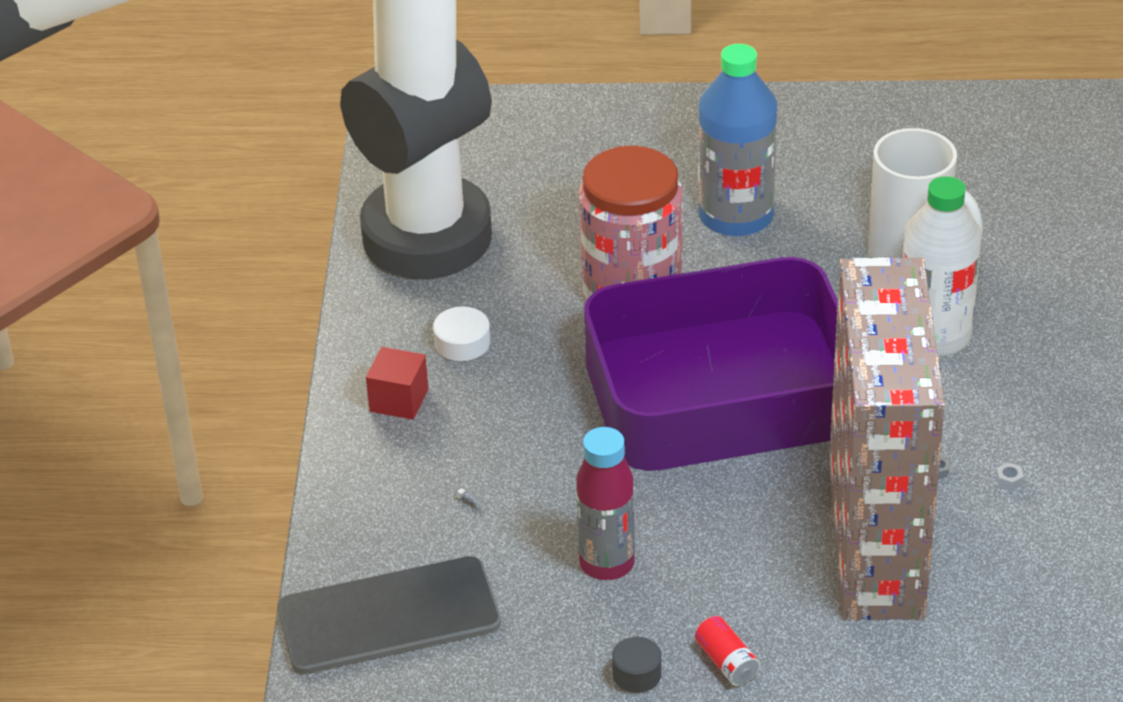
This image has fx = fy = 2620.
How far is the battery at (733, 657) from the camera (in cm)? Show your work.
True span: about 5.6 cm
Edge pixels: (703, 622), (751, 679)
Apparent span = sqrt((751 - 703)^2 + (679 - 622)^2) = 75 px
Depth = focal length * true span / apparent span = 2620 * 5.6 / 75 = 195.6 cm
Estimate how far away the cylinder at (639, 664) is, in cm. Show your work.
True span: about 3.5 cm
Edge pixels: (612, 664), (661, 664)
Apparent span = 661 - 612 = 49 px
Depth = focal length * true span / apparent span = 2620 * 3.5 / 49 = 187.1 cm
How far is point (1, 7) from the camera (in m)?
2.093
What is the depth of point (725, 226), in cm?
231.2
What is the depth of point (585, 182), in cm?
216.8
